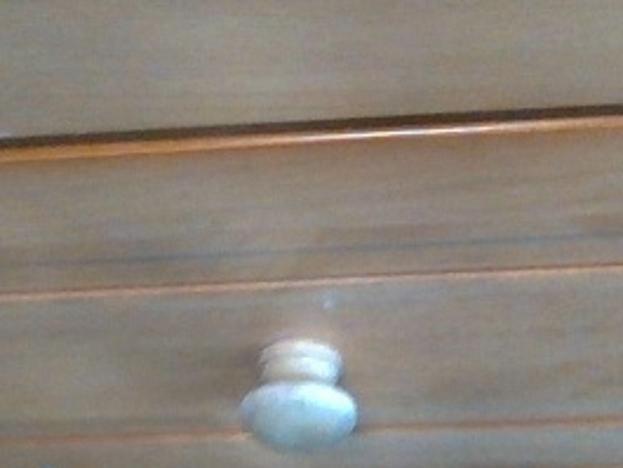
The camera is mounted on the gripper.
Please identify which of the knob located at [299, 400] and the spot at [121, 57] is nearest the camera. spot at [121, 57]
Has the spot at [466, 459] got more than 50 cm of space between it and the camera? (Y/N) N
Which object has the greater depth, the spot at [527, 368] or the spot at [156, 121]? spot at [527, 368]
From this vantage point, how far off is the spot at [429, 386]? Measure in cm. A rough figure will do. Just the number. 21
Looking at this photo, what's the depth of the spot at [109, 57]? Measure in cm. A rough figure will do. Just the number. 13
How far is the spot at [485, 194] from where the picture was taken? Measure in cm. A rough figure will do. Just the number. 15
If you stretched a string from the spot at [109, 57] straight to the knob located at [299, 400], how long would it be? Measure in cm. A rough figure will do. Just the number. 9
